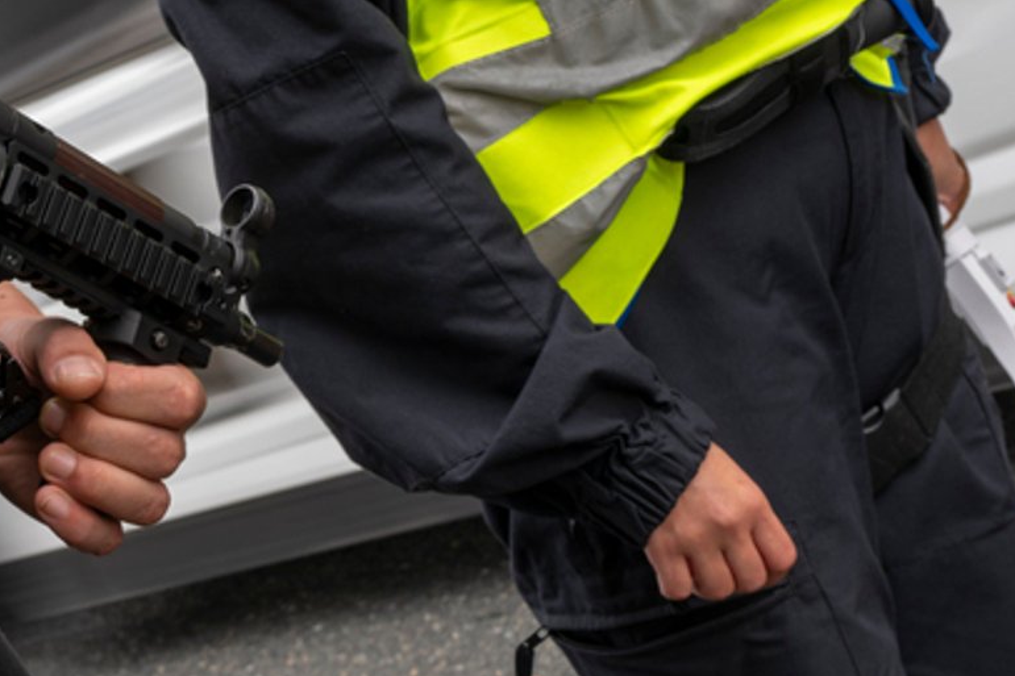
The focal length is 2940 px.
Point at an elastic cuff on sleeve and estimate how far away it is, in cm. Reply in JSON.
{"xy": [639, 471], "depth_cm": 152.3}
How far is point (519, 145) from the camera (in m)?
1.59
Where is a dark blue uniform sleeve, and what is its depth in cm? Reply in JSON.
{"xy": [353, 96], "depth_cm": 152.8}
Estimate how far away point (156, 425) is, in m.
1.37
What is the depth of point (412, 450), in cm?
157.0
